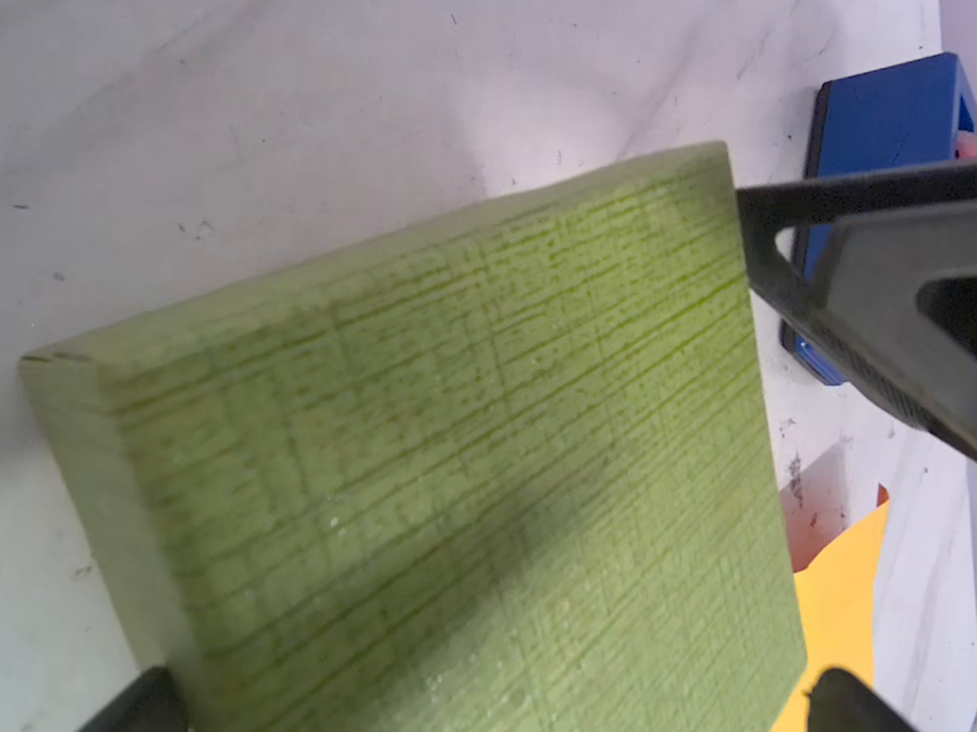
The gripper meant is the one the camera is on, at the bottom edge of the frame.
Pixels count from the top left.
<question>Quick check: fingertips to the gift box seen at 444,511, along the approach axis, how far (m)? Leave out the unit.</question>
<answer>0.012</answer>
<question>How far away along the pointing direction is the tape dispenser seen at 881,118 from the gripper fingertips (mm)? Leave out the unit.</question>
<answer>295</answer>
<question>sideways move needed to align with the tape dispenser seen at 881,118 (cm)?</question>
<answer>right: 19.5</answer>
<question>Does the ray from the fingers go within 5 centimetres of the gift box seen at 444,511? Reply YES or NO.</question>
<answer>YES.</answer>
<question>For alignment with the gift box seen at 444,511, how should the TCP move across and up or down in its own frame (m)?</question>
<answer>left: 0.009 and up: 0.023</answer>
